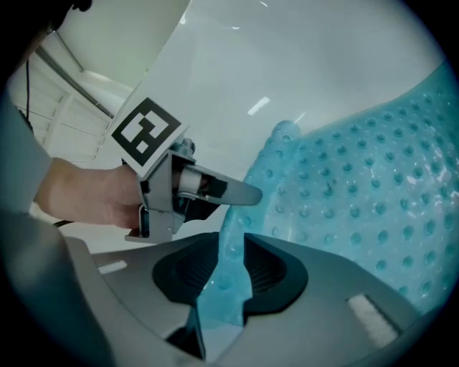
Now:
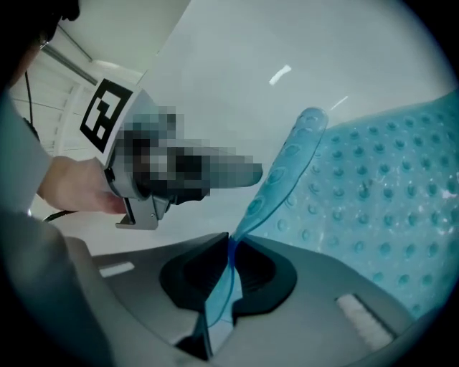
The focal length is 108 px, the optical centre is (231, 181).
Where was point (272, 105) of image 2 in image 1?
[246, 123]
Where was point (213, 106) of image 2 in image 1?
[194, 126]
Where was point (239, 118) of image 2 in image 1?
[217, 136]
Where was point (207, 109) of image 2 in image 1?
[190, 128]
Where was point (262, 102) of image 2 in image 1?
[236, 120]
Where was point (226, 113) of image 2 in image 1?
[207, 132]
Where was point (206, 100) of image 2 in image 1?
[189, 121]
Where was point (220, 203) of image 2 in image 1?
hidden
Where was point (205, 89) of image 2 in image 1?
[187, 111]
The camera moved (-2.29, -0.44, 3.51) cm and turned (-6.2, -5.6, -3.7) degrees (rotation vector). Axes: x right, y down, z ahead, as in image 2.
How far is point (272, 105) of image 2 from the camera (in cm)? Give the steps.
Match in image 1: (246, 123)
Lens distortion: too large to triangulate
Estimated depth ≈ 23.2 cm
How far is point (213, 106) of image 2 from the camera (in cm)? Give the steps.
Match in image 1: (194, 126)
Lens distortion: too large to triangulate
Estimated depth ≈ 26.9 cm
